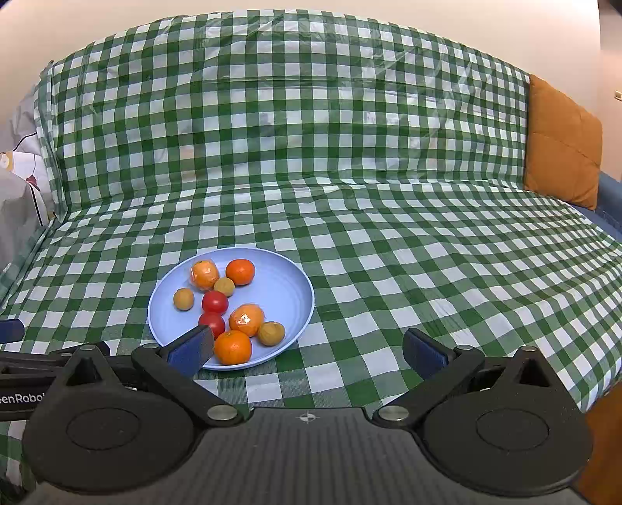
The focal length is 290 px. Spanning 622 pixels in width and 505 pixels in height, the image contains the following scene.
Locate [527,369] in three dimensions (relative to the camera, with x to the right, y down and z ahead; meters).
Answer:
(0.070, 0.035, 0.068)

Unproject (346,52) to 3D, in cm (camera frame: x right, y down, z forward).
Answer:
(9.2, -49.6, 56.4)

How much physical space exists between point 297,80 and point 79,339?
2.141 ft

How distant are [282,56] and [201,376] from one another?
64.7 cm

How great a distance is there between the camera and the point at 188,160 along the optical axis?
595 millimetres

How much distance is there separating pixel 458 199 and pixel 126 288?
0.731m

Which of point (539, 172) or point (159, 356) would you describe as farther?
point (539, 172)

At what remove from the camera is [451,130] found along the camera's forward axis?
2.232ft

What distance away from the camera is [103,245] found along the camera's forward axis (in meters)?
0.434

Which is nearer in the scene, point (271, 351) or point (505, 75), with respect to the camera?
point (271, 351)

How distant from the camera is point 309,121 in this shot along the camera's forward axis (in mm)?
619

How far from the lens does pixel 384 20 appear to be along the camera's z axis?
564 mm

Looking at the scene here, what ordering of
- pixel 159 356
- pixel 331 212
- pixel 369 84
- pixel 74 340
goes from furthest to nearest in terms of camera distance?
pixel 369 84
pixel 331 212
pixel 74 340
pixel 159 356

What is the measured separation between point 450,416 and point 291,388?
9.49 inches

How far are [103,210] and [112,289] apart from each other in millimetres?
310

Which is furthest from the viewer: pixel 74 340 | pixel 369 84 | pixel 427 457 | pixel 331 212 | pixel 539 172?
pixel 539 172

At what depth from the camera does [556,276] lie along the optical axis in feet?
1.393

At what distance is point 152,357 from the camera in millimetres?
77

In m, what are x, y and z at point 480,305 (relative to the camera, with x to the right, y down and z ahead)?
(0.242, 0.064, 0.355)

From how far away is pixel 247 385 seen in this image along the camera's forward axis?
26.8 centimetres

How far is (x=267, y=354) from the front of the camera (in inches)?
11.38

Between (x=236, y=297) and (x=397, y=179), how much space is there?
0.541 meters
